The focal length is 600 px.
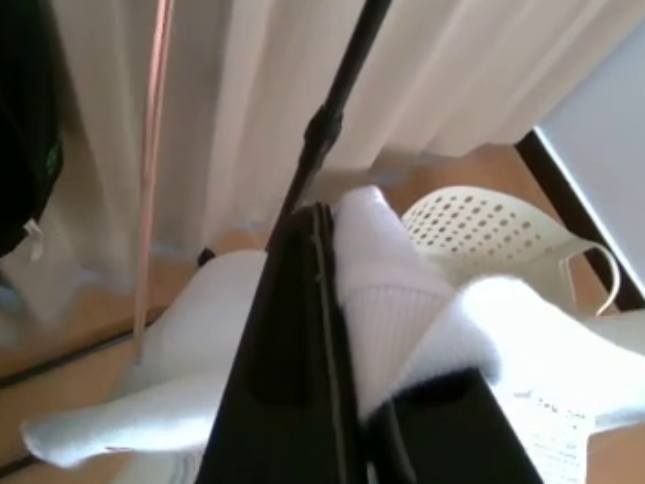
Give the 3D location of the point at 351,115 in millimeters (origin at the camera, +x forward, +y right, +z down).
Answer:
(1187, 57, -248)

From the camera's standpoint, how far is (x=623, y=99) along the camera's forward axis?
1.427 m

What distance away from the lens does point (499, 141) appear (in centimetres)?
175.5

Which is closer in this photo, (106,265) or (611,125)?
(106,265)

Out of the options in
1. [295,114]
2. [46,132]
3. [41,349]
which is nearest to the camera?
[46,132]

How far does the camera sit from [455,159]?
1730 mm

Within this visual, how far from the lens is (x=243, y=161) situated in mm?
1207

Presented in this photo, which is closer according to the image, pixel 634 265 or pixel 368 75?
pixel 368 75

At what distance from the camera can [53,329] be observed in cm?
127.2

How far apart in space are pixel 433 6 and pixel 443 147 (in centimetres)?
70.4

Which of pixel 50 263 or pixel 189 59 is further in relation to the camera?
pixel 50 263

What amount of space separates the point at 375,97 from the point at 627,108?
2.228 ft

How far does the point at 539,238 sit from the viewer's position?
1.316m

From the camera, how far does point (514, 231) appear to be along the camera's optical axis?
53.27 inches

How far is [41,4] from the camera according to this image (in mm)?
557

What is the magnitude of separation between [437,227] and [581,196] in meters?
0.495

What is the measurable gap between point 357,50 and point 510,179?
1335 mm

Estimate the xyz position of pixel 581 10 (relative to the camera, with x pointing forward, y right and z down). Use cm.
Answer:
(117.1, 49.5, -44.4)

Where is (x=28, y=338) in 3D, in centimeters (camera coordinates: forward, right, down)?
(125.0, -63.2, 20.8)

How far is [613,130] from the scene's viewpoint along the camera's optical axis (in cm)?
148.1

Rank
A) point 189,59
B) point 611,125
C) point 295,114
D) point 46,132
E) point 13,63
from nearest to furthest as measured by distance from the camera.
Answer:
1. point 13,63
2. point 46,132
3. point 189,59
4. point 295,114
5. point 611,125

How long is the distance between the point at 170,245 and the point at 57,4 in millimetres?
813

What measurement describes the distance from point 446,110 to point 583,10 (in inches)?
13.08
